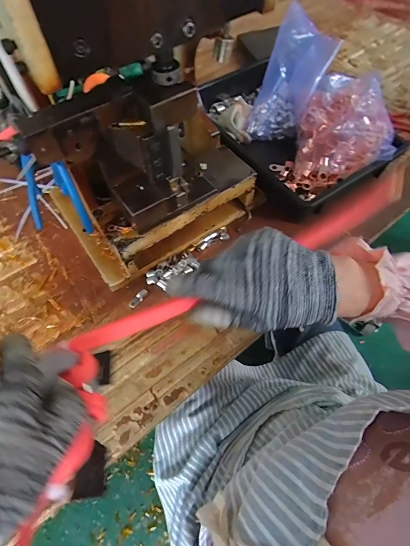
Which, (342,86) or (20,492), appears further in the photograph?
(342,86)

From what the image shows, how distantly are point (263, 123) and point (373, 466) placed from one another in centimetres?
60.4

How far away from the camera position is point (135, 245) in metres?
0.43

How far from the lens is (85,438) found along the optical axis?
20.1 centimetres

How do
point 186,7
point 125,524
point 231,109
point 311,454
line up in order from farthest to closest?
point 125,524
point 231,109
point 186,7
point 311,454

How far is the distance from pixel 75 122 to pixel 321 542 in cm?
37.3

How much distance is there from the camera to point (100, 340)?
0.24 metres

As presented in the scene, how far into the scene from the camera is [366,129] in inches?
21.56

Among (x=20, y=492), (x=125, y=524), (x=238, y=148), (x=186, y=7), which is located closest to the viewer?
(x=20, y=492)

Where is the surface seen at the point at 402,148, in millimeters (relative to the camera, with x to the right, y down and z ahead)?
(328, -208, 523)

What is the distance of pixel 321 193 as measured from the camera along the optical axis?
0.56 m

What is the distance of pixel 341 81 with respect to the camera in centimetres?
58.4

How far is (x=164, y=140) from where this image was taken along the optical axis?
33.6cm

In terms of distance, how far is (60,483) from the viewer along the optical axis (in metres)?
0.19

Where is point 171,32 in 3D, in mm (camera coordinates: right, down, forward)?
(-30, -215, 280)

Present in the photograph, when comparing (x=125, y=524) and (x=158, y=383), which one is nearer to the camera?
(x=158, y=383)

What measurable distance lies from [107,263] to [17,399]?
0.35m

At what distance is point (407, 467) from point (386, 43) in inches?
41.49

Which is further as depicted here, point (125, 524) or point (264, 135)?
point (125, 524)

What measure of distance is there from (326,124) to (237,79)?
246 millimetres

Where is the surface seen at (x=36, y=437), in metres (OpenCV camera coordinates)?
(-0.082, 0.080, 0.153)

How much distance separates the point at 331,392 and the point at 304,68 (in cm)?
56.8

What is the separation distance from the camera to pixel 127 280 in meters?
0.48
